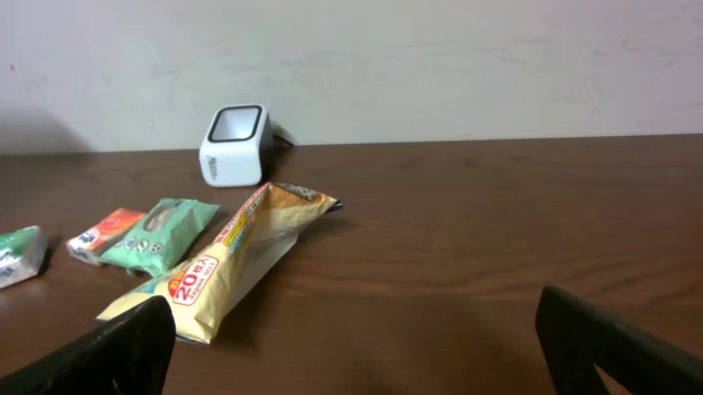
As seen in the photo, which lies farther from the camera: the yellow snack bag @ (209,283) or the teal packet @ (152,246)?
The teal packet.
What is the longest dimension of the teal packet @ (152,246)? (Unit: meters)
About 0.102 meters.
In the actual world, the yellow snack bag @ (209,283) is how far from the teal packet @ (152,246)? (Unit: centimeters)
About 15.0 centimeters.
